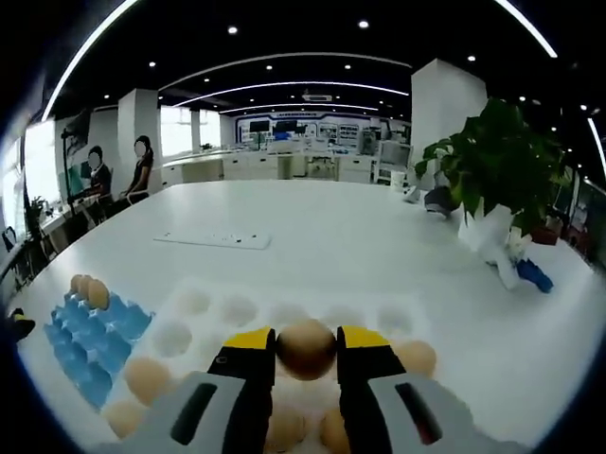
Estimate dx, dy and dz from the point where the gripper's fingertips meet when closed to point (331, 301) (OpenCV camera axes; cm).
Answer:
(1.6, 1.5, 7.5)

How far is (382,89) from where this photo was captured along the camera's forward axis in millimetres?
3735

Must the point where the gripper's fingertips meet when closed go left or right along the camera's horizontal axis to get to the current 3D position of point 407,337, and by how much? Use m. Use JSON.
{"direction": "right", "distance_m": 0.085}

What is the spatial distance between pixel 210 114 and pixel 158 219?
6.87 metres

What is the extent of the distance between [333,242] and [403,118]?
6.94m

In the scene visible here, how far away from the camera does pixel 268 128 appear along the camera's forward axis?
16.880ft

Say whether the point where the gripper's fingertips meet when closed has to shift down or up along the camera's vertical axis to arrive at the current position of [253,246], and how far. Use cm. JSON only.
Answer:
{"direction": "up", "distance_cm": 3.4}

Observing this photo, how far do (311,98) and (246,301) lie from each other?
22.219ft

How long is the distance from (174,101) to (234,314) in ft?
21.55

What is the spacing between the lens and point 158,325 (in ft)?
0.49

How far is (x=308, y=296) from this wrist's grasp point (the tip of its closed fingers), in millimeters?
81

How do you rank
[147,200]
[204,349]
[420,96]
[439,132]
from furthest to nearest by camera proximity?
[420,96] → [439,132] → [147,200] → [204,349]

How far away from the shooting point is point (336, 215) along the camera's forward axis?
52.0 cm

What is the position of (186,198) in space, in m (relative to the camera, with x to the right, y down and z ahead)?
(-0.487, -0.149, 0.696)

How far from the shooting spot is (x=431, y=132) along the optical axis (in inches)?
92.38

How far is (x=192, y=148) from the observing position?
5216 mm

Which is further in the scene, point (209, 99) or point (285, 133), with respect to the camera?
point (209, 99)

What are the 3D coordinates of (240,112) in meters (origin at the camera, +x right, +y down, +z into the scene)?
(-2.222, -4.192, 5.617)

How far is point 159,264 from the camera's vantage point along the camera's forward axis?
0.30 metres

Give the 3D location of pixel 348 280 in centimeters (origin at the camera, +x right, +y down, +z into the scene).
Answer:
(6.2, 6.7, 28.3)

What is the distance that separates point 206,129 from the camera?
5304 millimetres

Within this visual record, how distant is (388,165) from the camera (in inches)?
91.56

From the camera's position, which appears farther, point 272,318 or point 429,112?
point 429,112

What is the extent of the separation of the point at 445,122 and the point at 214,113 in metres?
6.74

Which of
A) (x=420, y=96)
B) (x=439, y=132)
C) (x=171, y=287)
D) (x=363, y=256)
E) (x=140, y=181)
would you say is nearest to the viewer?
(x=171, y=287)

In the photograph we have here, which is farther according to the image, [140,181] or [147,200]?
[140,181]
